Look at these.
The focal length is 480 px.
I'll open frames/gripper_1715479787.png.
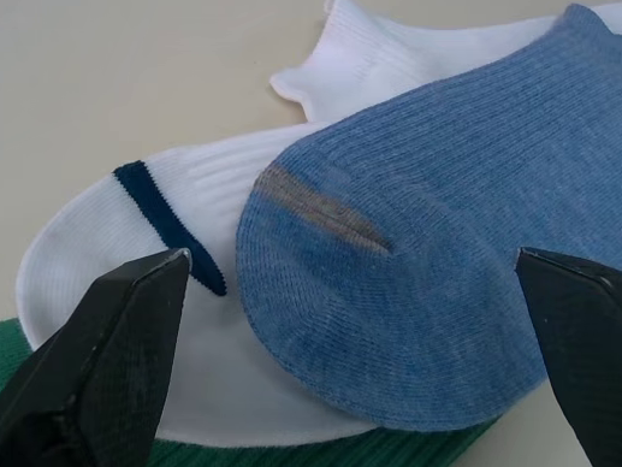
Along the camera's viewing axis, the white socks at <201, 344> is 108 mm out.
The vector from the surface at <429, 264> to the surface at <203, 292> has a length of 56 mm.
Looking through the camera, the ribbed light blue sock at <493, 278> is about 122 mm away.
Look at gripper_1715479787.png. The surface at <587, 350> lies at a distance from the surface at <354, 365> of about 45 mm.
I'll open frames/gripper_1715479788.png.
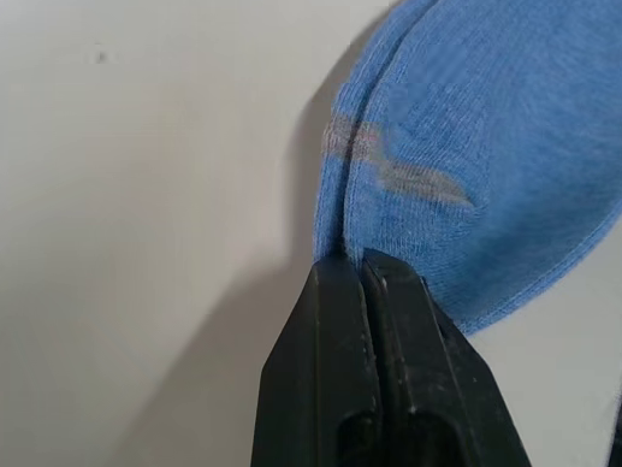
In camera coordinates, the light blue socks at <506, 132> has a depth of 122 mm.
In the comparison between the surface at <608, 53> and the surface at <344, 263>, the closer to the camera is the surface at <344, 263>.
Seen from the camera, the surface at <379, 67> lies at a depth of 101 mm.
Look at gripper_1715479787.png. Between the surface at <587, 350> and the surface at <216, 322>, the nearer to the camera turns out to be the surface at <587, 350>.
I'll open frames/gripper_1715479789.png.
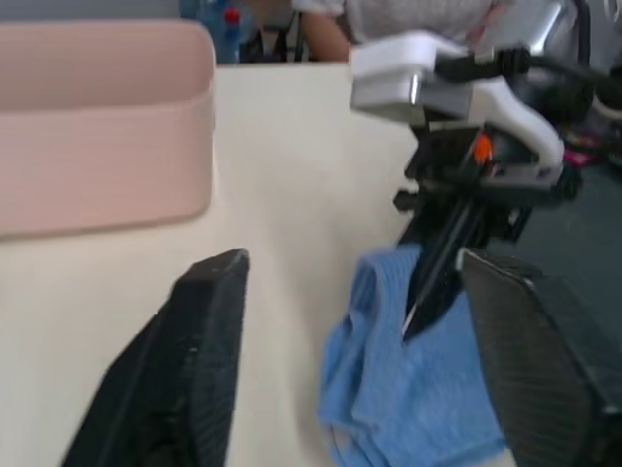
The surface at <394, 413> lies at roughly 204 mm from the camera.
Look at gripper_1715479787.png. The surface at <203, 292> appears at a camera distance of 115 mm.
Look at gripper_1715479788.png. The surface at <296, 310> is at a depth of 76 mm.
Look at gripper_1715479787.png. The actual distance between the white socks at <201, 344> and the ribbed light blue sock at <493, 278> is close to 74 mm.
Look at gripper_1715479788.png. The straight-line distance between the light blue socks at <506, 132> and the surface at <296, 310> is 80 mm.
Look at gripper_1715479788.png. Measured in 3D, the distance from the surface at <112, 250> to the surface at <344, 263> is 43 mm.
